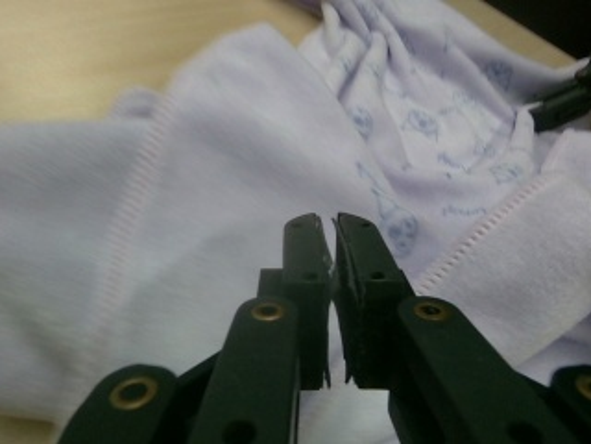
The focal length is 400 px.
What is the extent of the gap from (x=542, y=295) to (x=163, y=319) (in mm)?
137

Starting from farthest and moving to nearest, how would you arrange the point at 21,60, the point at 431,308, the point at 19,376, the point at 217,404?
the point at 21,60, the point at 19,376, the point at 431,308, the point at 217,404

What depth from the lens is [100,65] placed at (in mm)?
216

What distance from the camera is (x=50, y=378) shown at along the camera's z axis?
0.107 metres

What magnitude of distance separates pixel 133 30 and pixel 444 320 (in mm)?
256

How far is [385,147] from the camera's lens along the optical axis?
257 millimetres

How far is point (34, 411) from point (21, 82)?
15.6 centimetres

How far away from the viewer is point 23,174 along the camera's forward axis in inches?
4.78

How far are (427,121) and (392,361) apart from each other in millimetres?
258

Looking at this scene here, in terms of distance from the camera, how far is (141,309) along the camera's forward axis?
125mm

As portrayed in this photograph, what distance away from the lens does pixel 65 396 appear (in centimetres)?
10.4

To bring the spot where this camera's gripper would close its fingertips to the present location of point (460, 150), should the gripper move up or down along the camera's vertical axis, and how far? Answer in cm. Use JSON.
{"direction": "up", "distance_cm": 5.9}

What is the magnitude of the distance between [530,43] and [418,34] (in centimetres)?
24.4

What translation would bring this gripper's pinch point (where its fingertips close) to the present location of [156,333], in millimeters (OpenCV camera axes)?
(-51, 27, 11)

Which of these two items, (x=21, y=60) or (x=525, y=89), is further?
(x=525, y=89)

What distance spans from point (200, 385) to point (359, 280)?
1.35 inches

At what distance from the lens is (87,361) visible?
0.109 metres

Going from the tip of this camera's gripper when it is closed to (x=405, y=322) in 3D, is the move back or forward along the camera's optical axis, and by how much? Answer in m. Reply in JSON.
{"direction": "back", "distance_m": 0.046}

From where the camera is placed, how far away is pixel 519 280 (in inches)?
5.91

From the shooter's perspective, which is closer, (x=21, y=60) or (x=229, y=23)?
(x=21, y=60)

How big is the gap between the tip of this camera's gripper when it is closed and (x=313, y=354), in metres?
0.040

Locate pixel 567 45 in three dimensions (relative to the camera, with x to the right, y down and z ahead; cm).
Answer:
(37.6, -24.4, 55.7)

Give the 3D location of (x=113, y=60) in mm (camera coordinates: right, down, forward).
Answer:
(-102, -91, 222)

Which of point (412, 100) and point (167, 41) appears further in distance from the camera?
point (412, 100)

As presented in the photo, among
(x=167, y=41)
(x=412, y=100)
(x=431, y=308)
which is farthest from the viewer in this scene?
(x=412, y=100)

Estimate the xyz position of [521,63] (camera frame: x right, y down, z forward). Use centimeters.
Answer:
(19.5, -13.6, 34.7)

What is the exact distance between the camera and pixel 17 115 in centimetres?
17.8
